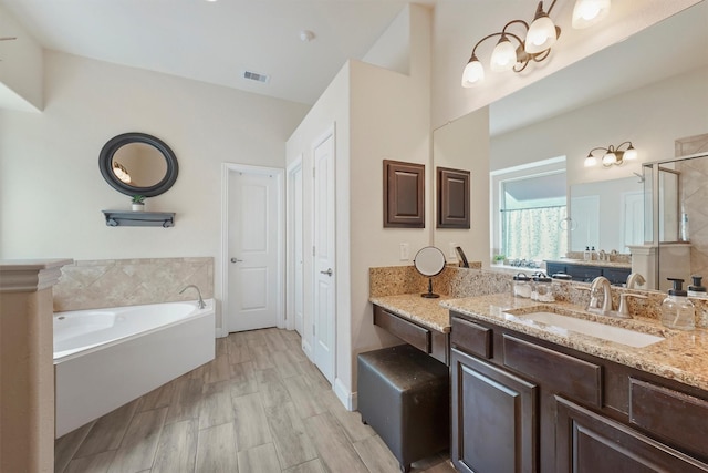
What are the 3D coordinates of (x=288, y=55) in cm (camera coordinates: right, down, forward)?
(-67, -185, 291)

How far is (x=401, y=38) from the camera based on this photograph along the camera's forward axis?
240 centimetres

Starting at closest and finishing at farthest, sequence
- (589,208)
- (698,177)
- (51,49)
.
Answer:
(698,177) → (589,208) → (51,49)

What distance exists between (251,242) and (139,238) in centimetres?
119

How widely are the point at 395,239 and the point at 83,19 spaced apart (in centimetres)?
326

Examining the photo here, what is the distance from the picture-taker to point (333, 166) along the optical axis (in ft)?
7.41

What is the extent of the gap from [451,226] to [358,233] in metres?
0.76

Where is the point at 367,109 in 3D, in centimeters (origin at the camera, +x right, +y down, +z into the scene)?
(10, -93, 208)

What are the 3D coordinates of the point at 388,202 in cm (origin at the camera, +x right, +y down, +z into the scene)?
(26, -26, 214)

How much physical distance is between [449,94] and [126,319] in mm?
3699

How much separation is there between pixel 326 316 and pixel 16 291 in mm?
1874

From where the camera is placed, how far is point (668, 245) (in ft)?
3.94

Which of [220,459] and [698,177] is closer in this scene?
[698,177]

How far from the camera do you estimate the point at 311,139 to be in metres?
2.84

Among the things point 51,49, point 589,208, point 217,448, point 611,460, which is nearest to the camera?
point 611,460

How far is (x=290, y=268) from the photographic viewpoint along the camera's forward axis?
380cm

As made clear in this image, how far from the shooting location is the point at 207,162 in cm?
343

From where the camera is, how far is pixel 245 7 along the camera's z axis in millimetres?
2285

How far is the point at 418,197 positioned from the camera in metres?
2.26

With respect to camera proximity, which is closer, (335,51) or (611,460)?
(611,460)

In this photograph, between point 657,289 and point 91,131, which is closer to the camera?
point 657,289

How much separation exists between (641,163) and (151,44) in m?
3.90

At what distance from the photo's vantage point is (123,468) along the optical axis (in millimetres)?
1551
